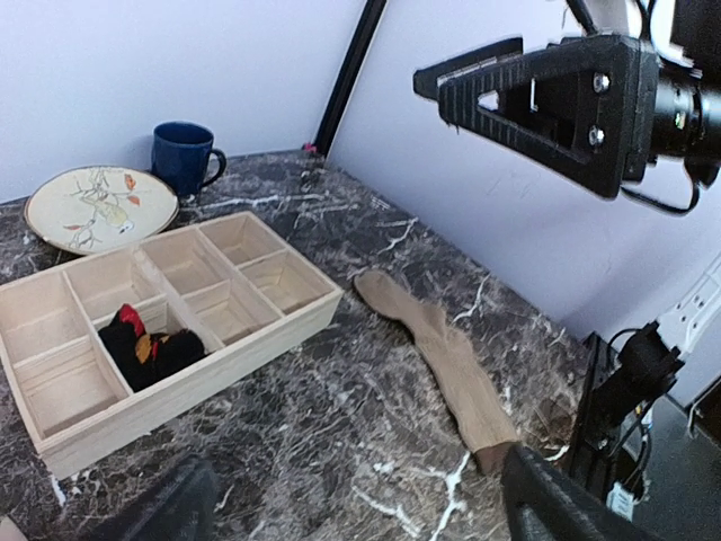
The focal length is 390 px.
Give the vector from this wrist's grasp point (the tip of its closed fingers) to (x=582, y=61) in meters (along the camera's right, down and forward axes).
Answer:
(0.082, -0.130, 0.016)

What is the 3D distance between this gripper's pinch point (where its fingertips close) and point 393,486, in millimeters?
243

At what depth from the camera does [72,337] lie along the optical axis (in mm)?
285

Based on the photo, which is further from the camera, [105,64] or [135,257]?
[105,64]

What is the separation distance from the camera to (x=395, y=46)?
0.722 metres

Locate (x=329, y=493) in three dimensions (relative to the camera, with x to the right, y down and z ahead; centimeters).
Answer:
(-1.7, 17.6, 27.4)

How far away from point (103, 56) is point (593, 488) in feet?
2.709

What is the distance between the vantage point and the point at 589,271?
62.2 cm

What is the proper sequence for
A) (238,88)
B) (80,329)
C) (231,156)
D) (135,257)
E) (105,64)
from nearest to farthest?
(80,329), (135,257), (105,64), (238,88), (231,156)

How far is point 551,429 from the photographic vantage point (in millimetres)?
404

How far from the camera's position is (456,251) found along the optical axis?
2.240 ft

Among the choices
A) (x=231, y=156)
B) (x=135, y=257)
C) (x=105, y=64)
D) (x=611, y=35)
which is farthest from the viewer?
(x=231, y=156)

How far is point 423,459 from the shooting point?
1.070ft

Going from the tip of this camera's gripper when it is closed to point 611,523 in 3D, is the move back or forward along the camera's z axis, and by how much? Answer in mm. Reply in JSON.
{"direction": "back", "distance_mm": 42}

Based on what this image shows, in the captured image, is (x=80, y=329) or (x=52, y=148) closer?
(x=80, y=329)

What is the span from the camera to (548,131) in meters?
0.147

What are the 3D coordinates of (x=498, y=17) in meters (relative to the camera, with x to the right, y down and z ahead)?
(0.276, -0.474, 0.576)

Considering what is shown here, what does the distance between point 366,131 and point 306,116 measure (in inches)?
5.43

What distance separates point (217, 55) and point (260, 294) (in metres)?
0.438

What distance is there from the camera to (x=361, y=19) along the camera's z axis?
715mm

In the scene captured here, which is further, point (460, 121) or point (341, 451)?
point (341, 451)

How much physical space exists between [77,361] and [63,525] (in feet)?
0.435

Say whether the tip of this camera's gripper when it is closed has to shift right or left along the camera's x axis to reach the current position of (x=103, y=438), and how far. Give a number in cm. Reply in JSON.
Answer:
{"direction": "left", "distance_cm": 17.5}

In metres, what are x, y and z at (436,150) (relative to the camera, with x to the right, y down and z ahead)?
(0.174, -0.246, 0.746)

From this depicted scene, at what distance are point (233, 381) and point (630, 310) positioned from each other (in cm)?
68.4

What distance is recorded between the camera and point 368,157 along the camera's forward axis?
33.41 inches

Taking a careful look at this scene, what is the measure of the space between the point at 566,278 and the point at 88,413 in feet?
2.449
